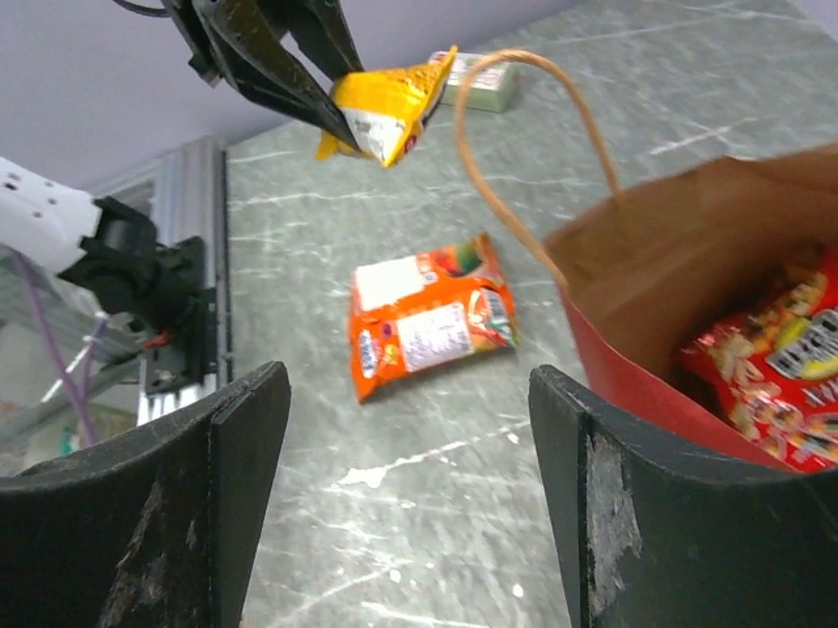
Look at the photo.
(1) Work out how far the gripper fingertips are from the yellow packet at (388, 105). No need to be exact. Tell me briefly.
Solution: Roughly 6 in.
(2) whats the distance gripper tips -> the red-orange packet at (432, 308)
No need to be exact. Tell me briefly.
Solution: The red-orange packet at (432, 308) is 12 in away.
